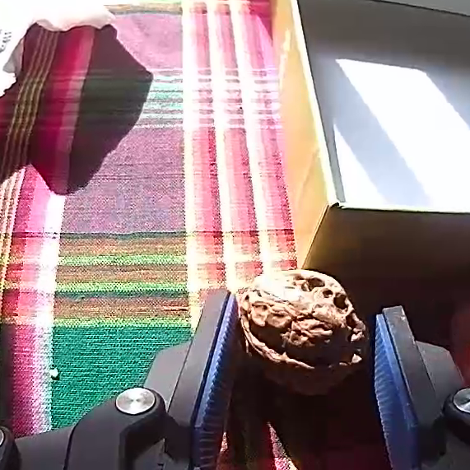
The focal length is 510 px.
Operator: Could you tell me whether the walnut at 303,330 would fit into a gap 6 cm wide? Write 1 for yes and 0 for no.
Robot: 1
